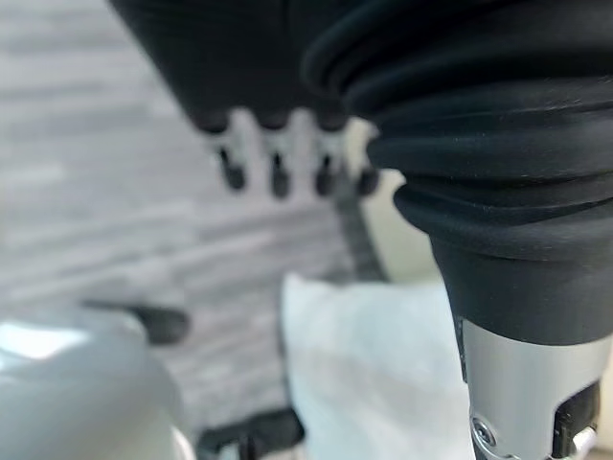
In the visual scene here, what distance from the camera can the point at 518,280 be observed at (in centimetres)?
6.5

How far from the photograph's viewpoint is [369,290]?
18.30 inches

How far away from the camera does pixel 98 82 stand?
0.63 metres

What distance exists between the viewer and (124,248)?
0.57 meters

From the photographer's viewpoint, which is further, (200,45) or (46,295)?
(46,295)

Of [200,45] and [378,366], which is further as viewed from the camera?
[378,366]

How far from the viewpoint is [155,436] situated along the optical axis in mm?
148

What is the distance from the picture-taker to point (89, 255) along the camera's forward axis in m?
0.56

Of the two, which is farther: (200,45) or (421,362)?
(421,362)

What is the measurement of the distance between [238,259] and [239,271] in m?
0.03

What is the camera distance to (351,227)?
28.28 inches

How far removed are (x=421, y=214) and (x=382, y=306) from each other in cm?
36.4

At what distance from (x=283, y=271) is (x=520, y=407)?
0.58 metres

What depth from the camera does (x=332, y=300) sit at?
50.1 cm

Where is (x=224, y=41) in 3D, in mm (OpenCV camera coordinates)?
(-21, -48, 70)

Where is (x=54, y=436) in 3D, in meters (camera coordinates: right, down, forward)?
(-0.105, 0.076, 0.120)

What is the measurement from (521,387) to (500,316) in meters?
0.02
